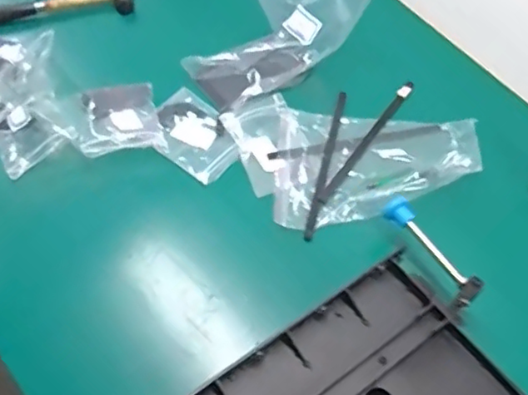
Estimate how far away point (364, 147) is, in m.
0.722
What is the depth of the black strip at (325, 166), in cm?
70.9
